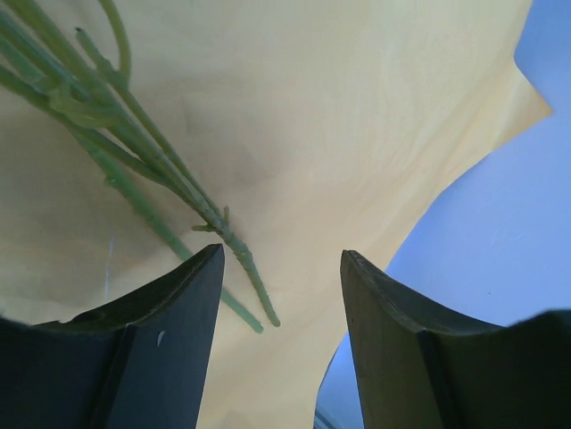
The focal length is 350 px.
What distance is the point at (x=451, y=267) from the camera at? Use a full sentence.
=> The range from the camera to the point at (x=451, y=267) is 16.4 inches.
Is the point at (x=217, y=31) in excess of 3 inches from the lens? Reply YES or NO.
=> YES
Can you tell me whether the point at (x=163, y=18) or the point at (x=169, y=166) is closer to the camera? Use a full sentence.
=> Between the point at (x=163, y=18) and the point at (x=169, y=166), the lens is nearest to the point at (x=163, y=18).
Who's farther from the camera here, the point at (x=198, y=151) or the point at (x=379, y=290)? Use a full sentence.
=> Of the point at (x=198, y=151) and the point at (x=379, y=290), the more remote from the camera is the point at (x=198, y=151).
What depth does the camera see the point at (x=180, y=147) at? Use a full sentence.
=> The estimated depth of the point at (x=180, y=147) from the camera is 5.4 inches.
